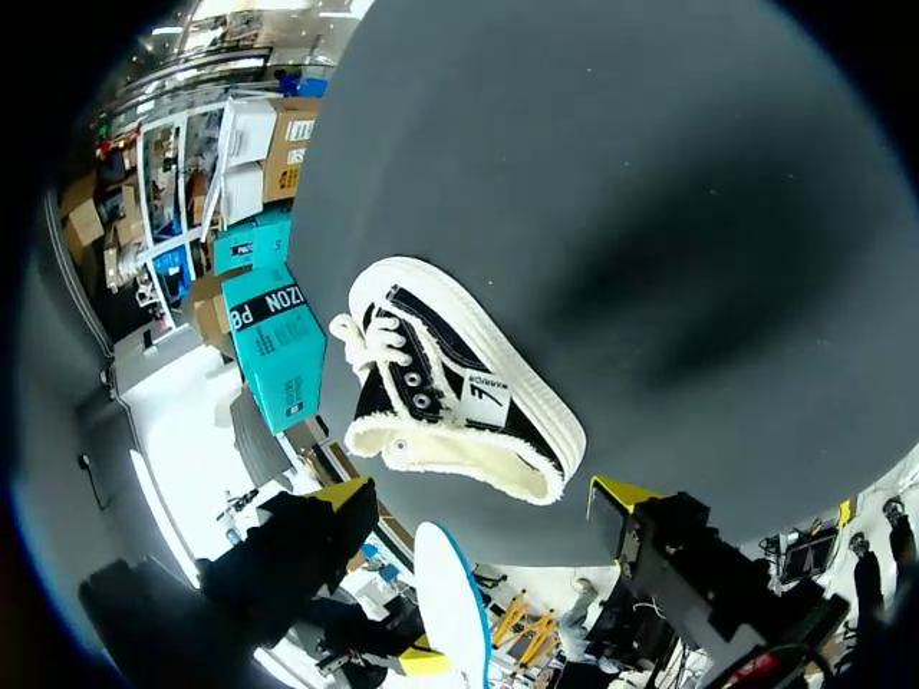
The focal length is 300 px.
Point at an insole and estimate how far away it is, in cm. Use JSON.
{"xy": [453, 605], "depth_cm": 16.5}
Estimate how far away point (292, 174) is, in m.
1.037
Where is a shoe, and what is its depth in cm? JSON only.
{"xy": [460, 385], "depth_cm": 21.0}
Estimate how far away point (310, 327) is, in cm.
46.7
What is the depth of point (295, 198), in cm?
38.8
